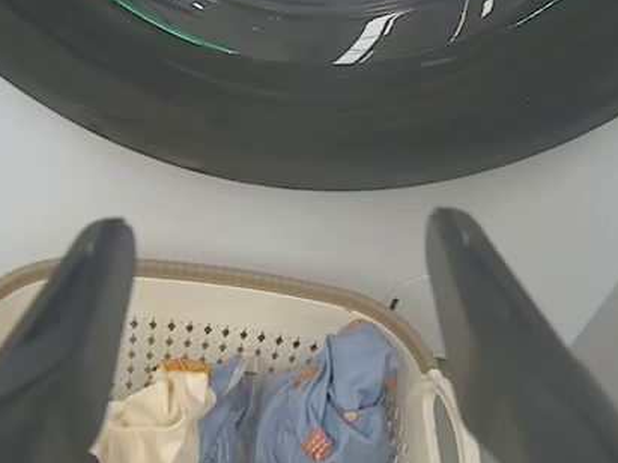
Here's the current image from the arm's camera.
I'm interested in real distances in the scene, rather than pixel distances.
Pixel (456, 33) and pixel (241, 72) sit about 11.4 cm from each other.
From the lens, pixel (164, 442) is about 41.2 cm away.
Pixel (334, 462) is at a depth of 43.2 cm.
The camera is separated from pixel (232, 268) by 49.2 cm.
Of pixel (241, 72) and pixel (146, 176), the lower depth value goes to pixel (241, 72).
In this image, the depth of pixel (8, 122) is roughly 44.6 cm.
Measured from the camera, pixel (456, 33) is 37.3 cm away.
